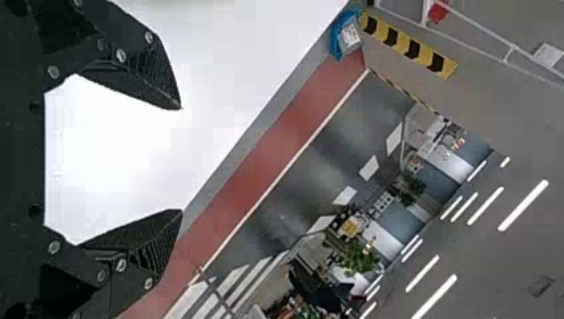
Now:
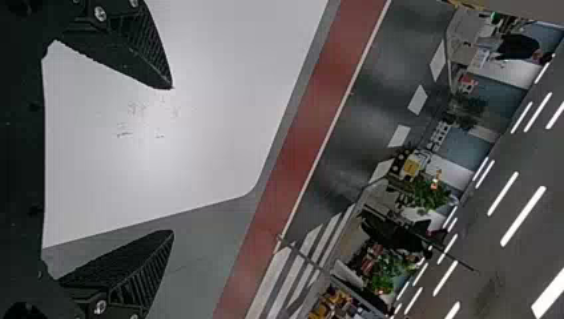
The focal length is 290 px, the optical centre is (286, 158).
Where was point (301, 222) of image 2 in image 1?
[228, 258]
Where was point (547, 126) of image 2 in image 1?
[468, 222]
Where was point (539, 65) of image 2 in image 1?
[472, 167]
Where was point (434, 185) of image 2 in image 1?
[366, 250]
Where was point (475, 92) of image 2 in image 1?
[420, 174]
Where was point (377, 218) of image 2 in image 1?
[304, 270]
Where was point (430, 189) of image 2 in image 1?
[361, 253]
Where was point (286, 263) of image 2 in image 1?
[199, 299]
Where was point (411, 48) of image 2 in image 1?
[374, 121]
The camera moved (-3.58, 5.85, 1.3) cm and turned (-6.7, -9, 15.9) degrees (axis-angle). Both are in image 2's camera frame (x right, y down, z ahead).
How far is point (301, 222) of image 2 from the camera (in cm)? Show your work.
Match in image 1: (228, 258)
Lens distortion: small
Corrected for the turn = (228, 258) rotated by (6.7, 9, -15.9) degrees = (298, 226)
Parallax in y = 226 - 222 = 4 px, too small to triangulate
Estimated depth ≈ 387.5 cm
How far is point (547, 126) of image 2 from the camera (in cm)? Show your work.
Match in image 1: (468, 222)
Lens distortion: small
Corrected for the turn = (468, 222) rotated by (6.7, 9, -15.9) degrees = (544, 129)
Parallax in x = 544 - 547 = -3 px, too small to triangulate
Estimated depth ≈ 673.4 cm
